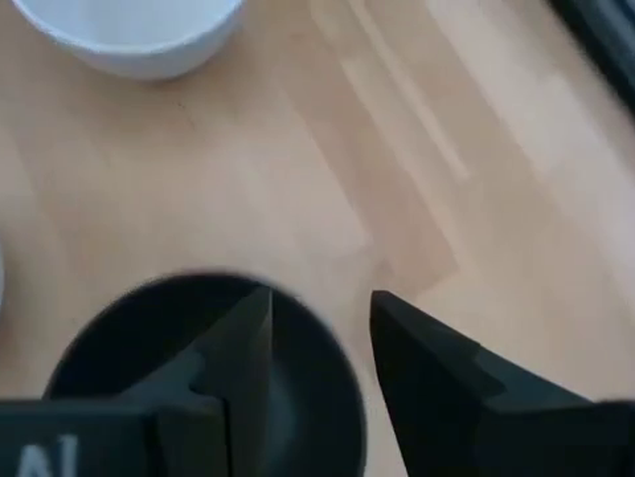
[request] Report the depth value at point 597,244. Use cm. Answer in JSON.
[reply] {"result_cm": 32.8}
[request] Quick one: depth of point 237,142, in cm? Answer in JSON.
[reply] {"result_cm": 30.0}
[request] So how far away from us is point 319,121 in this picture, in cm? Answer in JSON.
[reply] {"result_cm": 31.4}
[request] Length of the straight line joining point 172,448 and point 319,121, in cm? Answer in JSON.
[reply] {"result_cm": 29.6}
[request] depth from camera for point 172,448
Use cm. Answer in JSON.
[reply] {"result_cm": 3.8}
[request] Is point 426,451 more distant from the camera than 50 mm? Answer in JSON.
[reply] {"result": true}
